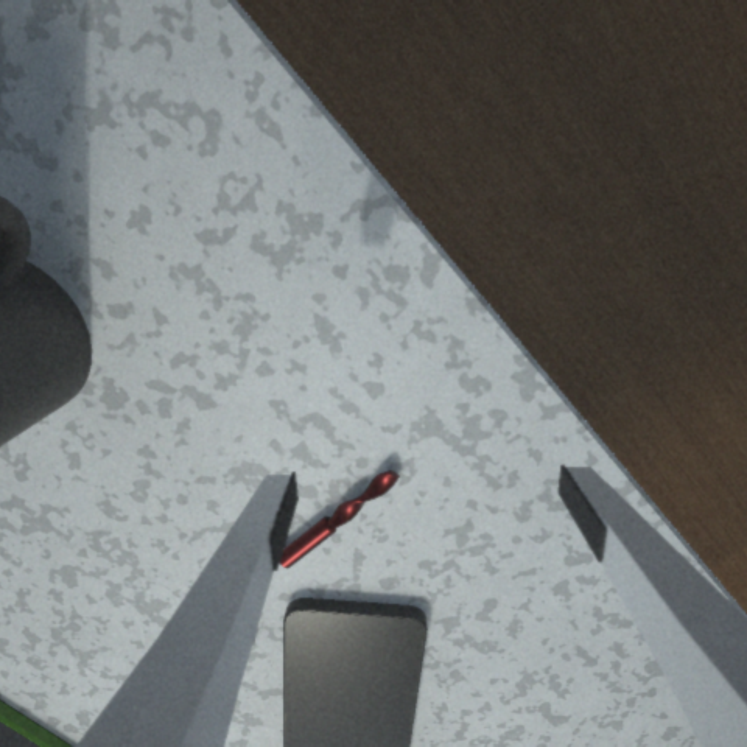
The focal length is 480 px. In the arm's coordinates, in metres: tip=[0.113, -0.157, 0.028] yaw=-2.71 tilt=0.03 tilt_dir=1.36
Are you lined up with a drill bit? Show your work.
Drill bit: at (336, 519)
Going straight down, the gripper lands at: (419, 393)
Gap right in the picture ≈ -0.037 m
Gap up in the picture ≈ -0.060 m
Picture right, in the arm's axes = (cos(yaw), sin(yaw)) = (cos(-2.71), sin(-2.71)) = (-0.908, -0.418)
Picture up, in the arm's axes = (-sin(yaw), cos(yaw)) = (0.418, -0.908)
Move = gap right × picture right + gap up × picture up = -0.037 × (-0.908, -0.418) + (-0.060) × (0.418, -0.908) = (0.009, 0.070) m
Target = tip + move = (0.113, -0.157) + (0.009, 0.070) = (0.122, -0.087) m
Length of the move = √(0.009² + 0.070²) = 0.071 m
Lined up (within 0.02 m)? 0.071 ≥ 0.02, so no
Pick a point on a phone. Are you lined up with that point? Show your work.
Phone: at (350, 673)
Going straight down, the gripper lands at: (419, 393)
Gap right in the picture ≈ -0.036 m
Gap up in the picture ≈ -0.156 m
Picture right, in the arm's axes = (cos(yaw), sin(yaw)) = (cos(-2.71), sin(-2.71)) = (-0.908, -0.418)
Picture up, in the arm's axes = (-sin(yaw), cos(yaw)) = (0.418, -0.908)
Move = gap right × picture right + gap up × picture up = -0.036 × (-0.908, -0.418) + (-0.156) × (0.418, -0.908) = (-0.033, 0.157) m
Target = tip + move = (0.113, -0.157) + (-0.033, 0.157) = (0.080, 0.000) m
Length of the move = √((-0.033)² + 0.157²) = 0.160 m
Lined up (within 0.02 m)? 0.160 ≥ 0.02, so no
